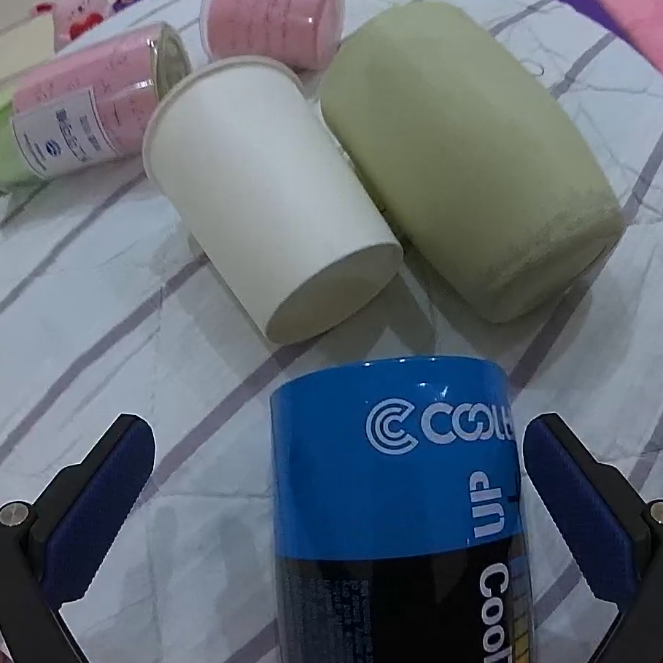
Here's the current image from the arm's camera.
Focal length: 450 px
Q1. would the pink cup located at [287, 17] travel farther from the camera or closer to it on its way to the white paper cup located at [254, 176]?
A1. closer

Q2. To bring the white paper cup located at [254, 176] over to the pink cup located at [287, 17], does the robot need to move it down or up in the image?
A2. up

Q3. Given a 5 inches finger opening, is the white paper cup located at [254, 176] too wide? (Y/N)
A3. N

